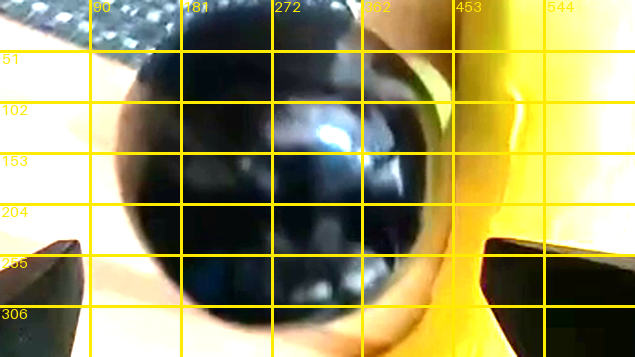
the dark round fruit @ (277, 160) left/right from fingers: 4mm to the left
